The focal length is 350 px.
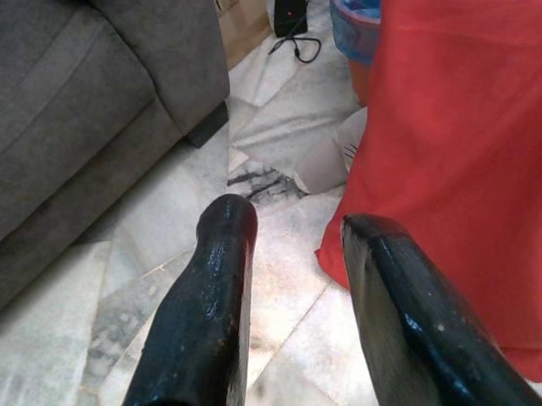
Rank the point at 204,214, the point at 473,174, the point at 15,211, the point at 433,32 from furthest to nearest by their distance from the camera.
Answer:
the point at 15,211, the point at 473,174, the point at 433,32, the point at 204,214

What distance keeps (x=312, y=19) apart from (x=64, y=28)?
2.428 feet

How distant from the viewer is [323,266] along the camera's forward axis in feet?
2.076

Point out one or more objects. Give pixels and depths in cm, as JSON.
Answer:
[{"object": "pillow", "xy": [456, 152], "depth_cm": 34.7}]

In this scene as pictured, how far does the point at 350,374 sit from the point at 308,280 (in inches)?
6.86

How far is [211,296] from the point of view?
2.37 inches

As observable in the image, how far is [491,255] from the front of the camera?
1.278ft

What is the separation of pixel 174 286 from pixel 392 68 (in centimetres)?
34.9

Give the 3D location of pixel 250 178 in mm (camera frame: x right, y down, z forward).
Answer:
(-57, -54, 806)

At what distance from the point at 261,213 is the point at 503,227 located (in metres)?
0.479

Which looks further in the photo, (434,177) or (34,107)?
(34,107)

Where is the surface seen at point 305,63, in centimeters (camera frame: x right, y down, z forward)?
(8.5, -38.7, 96.3)

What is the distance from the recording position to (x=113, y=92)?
59.9 centimetres

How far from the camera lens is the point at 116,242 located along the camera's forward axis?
79.6 cm

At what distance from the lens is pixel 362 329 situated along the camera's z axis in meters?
0.088

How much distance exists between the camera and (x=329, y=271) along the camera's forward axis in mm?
628

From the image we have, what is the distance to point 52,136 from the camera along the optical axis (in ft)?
1.826

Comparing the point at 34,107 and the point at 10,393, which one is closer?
the point at 34,107
